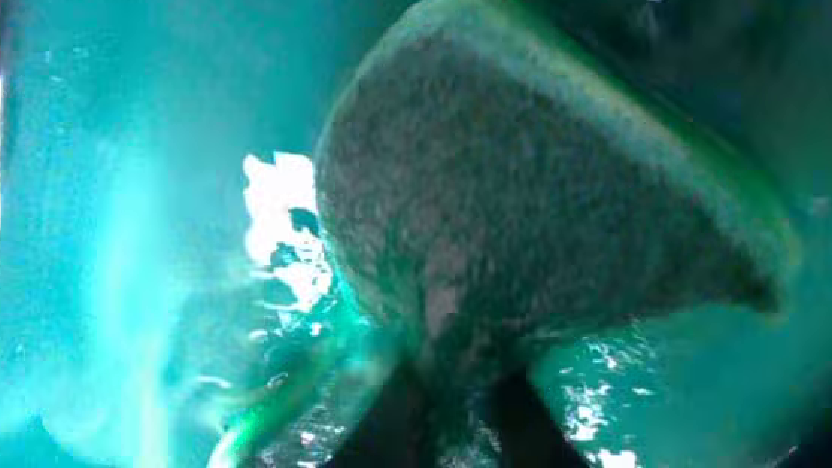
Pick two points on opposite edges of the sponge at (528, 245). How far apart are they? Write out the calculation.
Actual span ≈ 6.2 cm
Edge pixels: (434, 379), (638, 92)
Span in the image = √((638 - 434)² + (379 - 92)²) = 352 px
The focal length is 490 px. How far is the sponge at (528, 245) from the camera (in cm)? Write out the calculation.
Depth = focal length × actual span / span in the image = 490 × 6.2 / 352 = 8.6 cm
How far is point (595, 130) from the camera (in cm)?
8.1
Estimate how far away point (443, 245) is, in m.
0.09
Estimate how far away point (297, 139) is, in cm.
9.4
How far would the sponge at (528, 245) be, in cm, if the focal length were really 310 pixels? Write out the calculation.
Depth = focal length × actual span / span in the image = 310 × 6.2 / 352 = 5.5 cm
